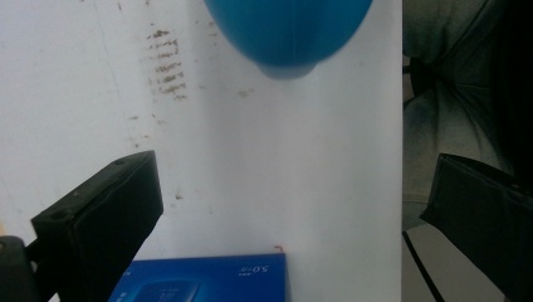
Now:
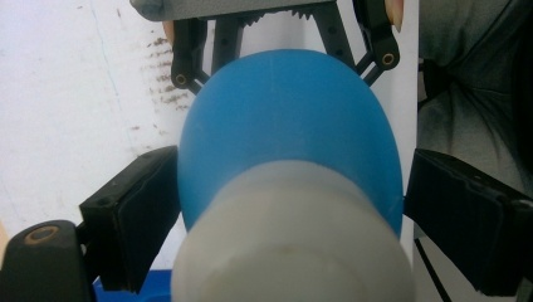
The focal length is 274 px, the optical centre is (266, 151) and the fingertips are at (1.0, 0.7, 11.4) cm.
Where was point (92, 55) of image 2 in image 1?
[92, 47]
